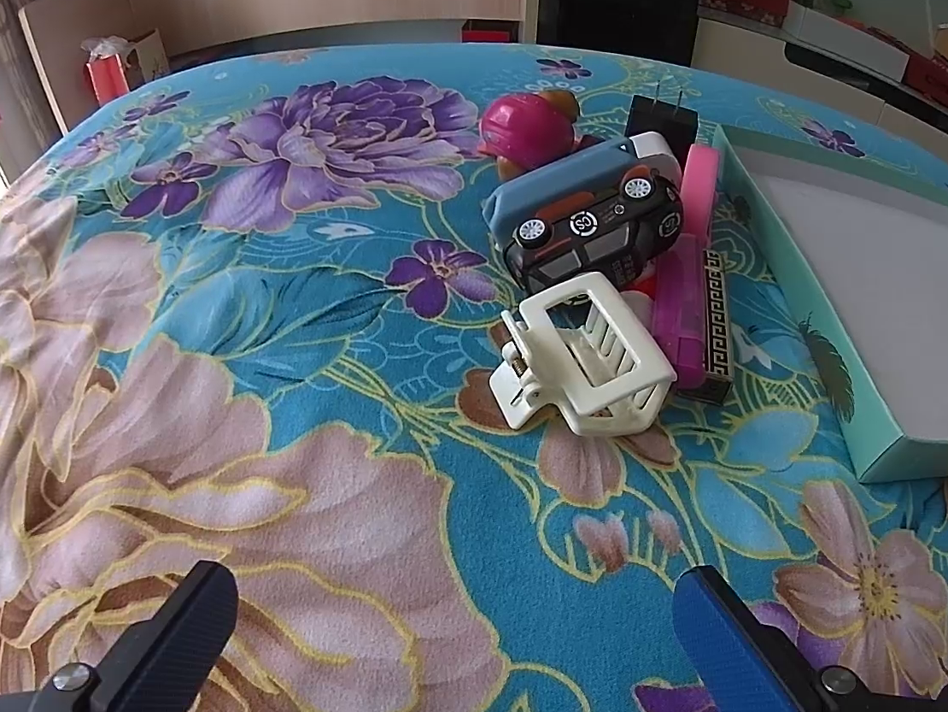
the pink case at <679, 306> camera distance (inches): 6.9
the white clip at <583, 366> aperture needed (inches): 2.2
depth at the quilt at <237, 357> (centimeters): 19.1
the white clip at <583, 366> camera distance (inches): 6.4
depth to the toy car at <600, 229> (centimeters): 17.6
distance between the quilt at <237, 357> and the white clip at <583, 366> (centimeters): 12.8
